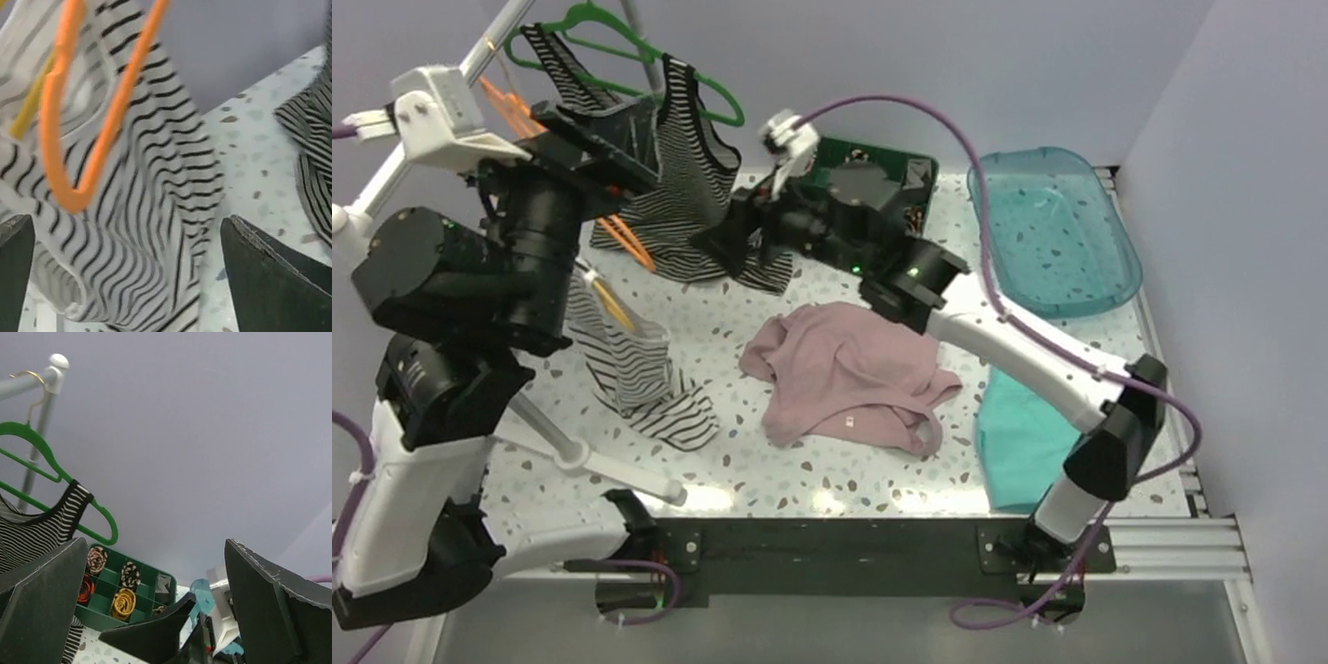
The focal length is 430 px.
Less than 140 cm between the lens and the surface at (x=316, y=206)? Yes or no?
yes
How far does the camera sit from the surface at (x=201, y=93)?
72.4 cm
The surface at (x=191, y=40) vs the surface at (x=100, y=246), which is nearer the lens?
the surface at (x=100, y=246)
